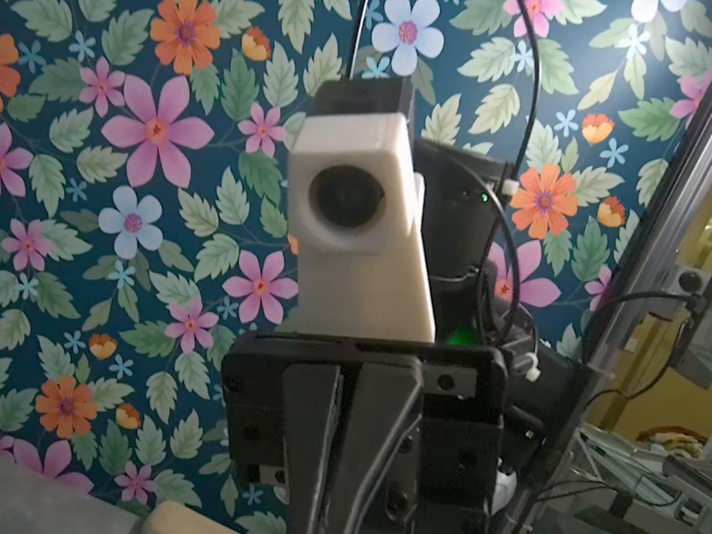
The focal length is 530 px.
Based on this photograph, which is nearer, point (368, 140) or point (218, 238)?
point (368, 140)

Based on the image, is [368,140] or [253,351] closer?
[368,140]

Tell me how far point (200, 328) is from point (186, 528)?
0.813ft

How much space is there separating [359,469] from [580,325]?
0.674m

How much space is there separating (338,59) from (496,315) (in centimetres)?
48.7

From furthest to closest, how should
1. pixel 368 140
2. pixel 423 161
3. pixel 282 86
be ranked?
pixel 282 86, pixel 423 161, pixel 368 140

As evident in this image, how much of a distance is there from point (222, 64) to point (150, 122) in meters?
0.116

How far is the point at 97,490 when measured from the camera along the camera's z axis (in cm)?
72.2

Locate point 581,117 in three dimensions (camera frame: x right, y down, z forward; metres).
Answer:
(0.278, -0.170, 0.732)

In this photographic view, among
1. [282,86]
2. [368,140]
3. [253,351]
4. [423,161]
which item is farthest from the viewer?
[282,86]

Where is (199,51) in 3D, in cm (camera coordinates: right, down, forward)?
(-20.1, -25.0, 68.9)

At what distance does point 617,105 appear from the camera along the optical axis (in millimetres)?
734

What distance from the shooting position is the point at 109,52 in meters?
0.682

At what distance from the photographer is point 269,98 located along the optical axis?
0.700m

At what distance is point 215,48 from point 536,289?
20.01 inches

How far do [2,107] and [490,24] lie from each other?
62.5cm

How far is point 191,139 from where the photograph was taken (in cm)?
69.8

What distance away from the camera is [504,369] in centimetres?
19.2

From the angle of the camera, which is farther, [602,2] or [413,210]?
[602,2]

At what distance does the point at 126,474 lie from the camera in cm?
72.5

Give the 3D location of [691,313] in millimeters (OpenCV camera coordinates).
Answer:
(348, 51, 598)

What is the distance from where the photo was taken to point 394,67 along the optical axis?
0.704 metres

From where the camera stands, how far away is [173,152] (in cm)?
69.8
